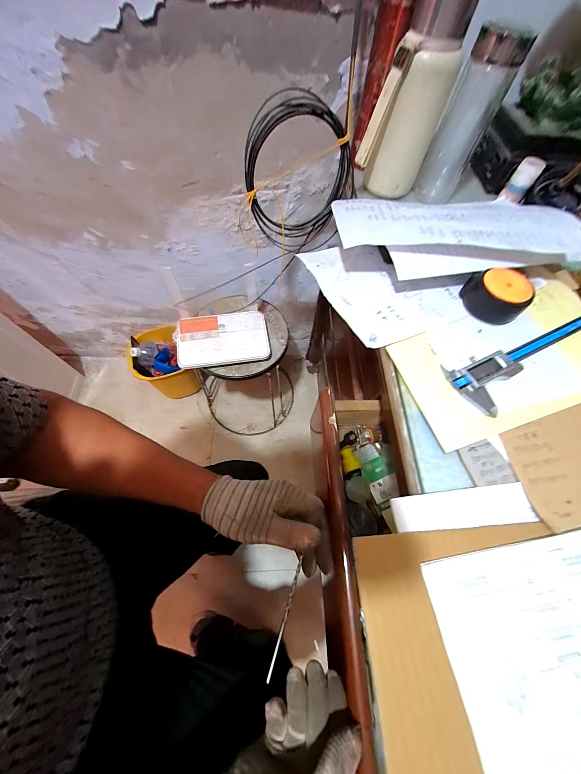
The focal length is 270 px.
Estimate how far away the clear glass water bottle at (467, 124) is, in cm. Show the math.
Opposite edges: (511, 27), (420, 201)
Actual size ≈ 29.1 cm
Apparent size = √((511 − 420)² + (201 − 27)²) = 196 px
Depth = focal length × actual size ÷ apparent size = 270 × 29.1 ÷ 196 = 40.1 cm
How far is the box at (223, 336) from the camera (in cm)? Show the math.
Opposite edges: (176, 347), (268, 335)
Actual size ≈ 24.8 cm
Apparent size = √((268 − 176)² + (347 − 335)²) = 93 px
Depth = focal length × actual size ÷ apparent size = 270 × 24.8 ÷ 93 = 72.0 cm
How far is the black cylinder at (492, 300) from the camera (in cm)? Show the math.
Opposite edges: (459, 295), (534, 295)
Actual size ≈ 9.4 cm
Apparent size = 534 − 459 = 75 px
Depth = focal length × actual size ÷ apparent size = 270 × 9.4 ÷ 75 = 33.8 cm
